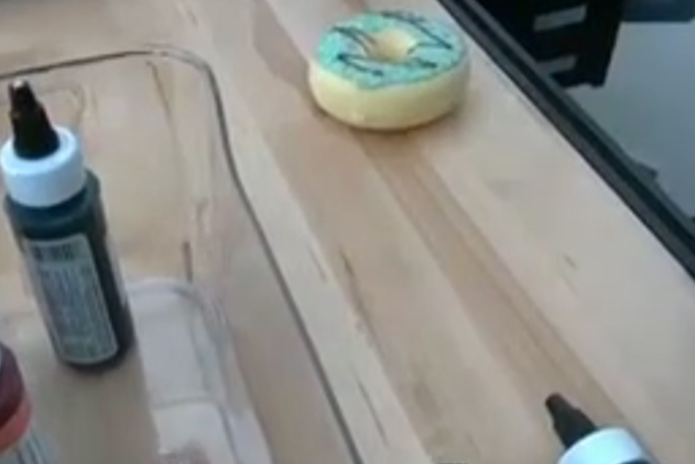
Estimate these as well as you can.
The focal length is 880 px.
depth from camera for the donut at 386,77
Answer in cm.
43.5 cm.

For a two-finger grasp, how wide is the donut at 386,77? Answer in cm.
8.1 cm.

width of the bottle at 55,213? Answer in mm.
31 mm.

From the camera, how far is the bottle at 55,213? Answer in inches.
11.9 in.

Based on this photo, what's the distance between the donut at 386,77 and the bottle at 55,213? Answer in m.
0.209 m.

